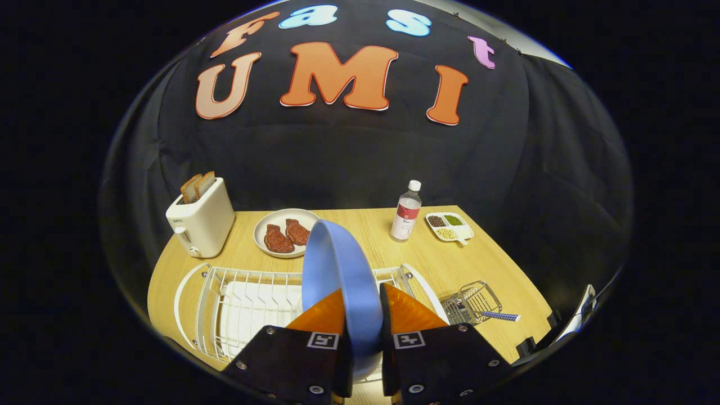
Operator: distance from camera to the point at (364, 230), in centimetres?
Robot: That's 54.0 centimetres.
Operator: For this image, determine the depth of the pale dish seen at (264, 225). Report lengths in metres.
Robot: Depth: 0.473 metres.
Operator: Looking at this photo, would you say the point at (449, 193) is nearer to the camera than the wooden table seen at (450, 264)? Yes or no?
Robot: No
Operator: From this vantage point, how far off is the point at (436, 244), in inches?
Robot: Somewhere near 20.0 inches.
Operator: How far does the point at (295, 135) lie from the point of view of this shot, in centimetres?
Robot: I'd say 51.4 centimetres.
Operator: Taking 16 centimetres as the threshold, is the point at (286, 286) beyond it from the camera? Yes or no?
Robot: Yes
